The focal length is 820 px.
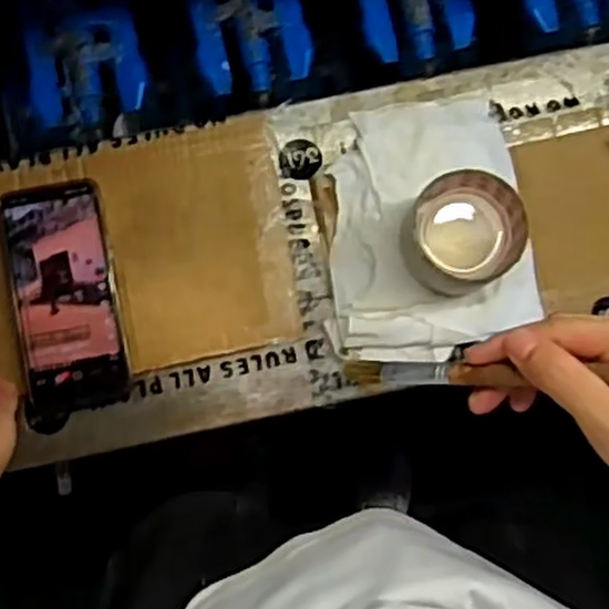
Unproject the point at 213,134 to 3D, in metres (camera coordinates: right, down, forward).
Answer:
(-0.071, -0.131, 0.633)

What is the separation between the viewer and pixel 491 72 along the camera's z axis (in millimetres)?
659

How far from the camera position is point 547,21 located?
2.283 feet

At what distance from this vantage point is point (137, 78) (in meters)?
0.673

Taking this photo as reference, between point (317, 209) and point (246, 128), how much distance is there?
0.274 feet

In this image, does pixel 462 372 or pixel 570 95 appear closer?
pixel 462 372

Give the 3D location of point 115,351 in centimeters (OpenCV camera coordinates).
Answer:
(-14.1, 3.5, 61.0)

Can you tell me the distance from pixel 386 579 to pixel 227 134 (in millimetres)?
358

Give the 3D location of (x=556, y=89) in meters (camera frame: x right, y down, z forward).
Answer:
(0.201, -0.172, 0.660)

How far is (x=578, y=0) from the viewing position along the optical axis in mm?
694

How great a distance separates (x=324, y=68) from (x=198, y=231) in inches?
13.12

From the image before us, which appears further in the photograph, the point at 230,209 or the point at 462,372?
the point at 230,209

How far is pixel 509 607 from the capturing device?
415 mm

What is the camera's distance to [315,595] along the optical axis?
430mm

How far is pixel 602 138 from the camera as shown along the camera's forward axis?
0.647 meters

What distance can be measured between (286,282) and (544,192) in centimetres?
21.5

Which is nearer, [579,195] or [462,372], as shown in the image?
[462,372]

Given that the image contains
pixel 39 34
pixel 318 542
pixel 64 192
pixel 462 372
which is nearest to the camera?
pixel 462 372

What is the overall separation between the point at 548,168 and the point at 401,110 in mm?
124

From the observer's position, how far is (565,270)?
2.126ft

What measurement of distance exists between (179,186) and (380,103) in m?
0.172

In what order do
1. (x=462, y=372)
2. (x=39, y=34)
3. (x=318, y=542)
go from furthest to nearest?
(x=39, y=34) → (x=318, y=542) → (x=462, y=372)

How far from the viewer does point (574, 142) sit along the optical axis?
0.647 m
